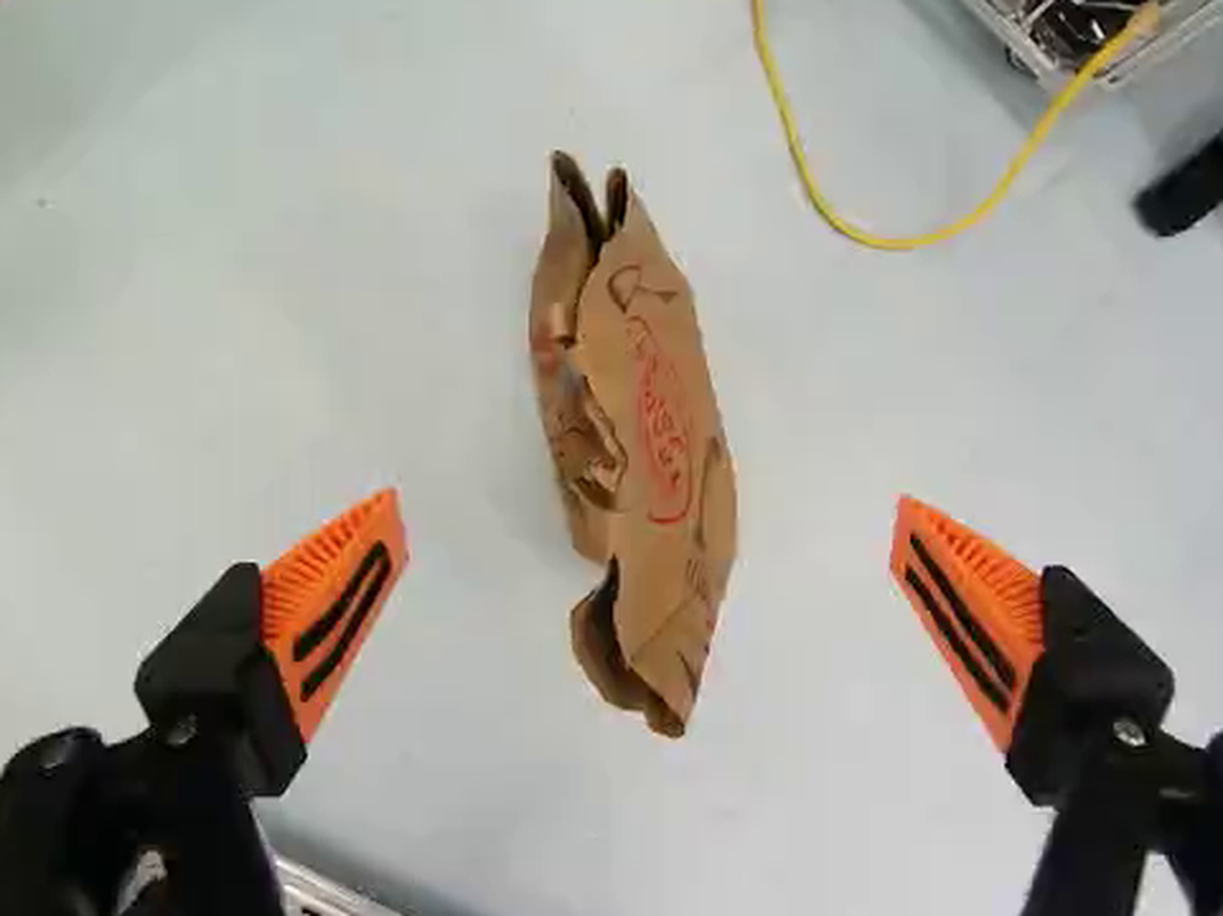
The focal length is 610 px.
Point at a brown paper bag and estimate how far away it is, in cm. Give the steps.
Position in the image: (621, 375)
Endpoints: (603, 211), (678, 732)
Apparent span = √((678 - 603)² + (732 - 211)²) = 526 px
True span ≈ 32.9 cm
Depth = focal length · true span / apparent span = 610 · 32.9 / 526 = 38.2 cm
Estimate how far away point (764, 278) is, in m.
0.728
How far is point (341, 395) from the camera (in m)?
0.677
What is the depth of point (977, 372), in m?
0.742
